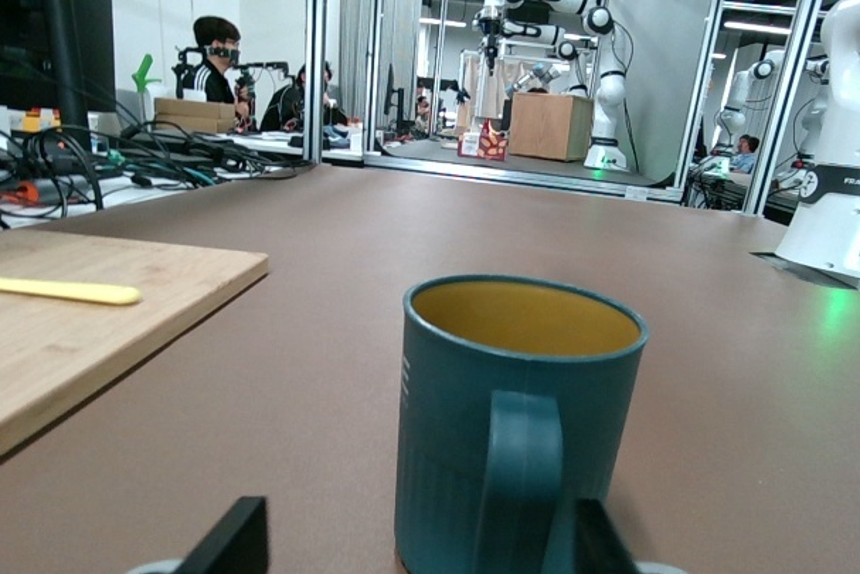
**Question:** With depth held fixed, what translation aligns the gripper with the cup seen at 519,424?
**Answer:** 0.026 m right; 0.034 m up.

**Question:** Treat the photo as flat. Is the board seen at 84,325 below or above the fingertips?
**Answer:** Above.

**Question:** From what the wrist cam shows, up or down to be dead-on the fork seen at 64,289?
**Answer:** Up.

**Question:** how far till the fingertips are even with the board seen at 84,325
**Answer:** About 0.160 m.

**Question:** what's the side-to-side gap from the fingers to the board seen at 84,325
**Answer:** 0.210 m left.

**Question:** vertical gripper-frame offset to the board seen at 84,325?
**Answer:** 0.035 m up.

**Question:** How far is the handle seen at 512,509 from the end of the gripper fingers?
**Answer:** About 0.041 m.

